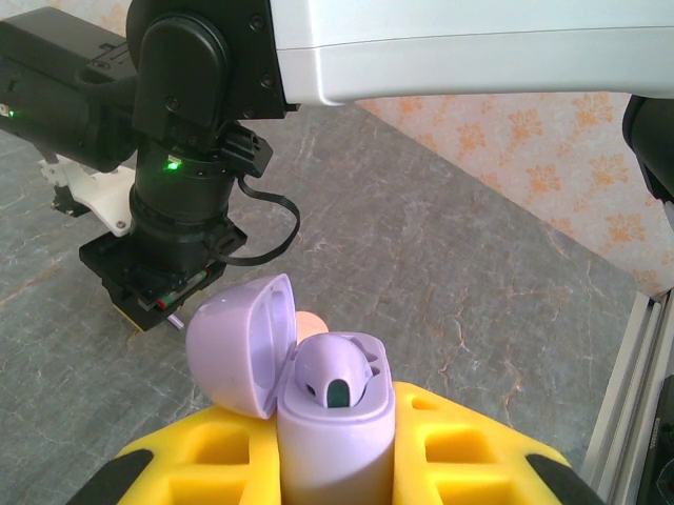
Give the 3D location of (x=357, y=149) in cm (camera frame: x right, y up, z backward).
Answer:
(4.1, 16.7, -66.7)

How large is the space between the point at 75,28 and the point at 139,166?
73 millimetres

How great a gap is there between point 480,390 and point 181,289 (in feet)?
0.949

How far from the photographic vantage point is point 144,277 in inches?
10.87

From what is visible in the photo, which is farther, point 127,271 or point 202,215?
point 127,271

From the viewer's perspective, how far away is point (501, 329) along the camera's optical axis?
460 mm

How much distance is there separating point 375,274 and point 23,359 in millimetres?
331

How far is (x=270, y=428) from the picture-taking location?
0.068 meters

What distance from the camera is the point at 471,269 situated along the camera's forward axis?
0.522 meters

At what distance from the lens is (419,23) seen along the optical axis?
0.162 metres

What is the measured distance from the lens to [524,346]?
17.72 inches

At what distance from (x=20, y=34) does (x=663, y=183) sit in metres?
0.324

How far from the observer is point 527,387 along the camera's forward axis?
1.350 feet

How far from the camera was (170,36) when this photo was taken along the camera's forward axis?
0.158 m

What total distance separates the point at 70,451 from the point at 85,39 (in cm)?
25.7

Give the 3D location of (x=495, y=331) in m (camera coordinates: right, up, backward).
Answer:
(0.181, -0.087, -0.456)

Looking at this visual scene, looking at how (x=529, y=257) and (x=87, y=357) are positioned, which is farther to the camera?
(x=529, y=257)

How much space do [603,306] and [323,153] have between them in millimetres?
441

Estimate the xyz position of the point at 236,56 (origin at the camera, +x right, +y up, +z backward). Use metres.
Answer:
(-0.039, 0.081, -0.170)

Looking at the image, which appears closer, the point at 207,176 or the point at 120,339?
the point at 207,176

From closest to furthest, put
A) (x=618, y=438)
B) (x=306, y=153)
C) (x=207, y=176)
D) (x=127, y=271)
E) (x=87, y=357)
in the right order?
(x=207, y=176), (x=127, y=271), (x=87, y=357), (x=618, y=438), (x=306, y=153)

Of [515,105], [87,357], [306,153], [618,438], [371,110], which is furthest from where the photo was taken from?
[371,110]

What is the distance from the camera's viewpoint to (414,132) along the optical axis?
31.67 inches
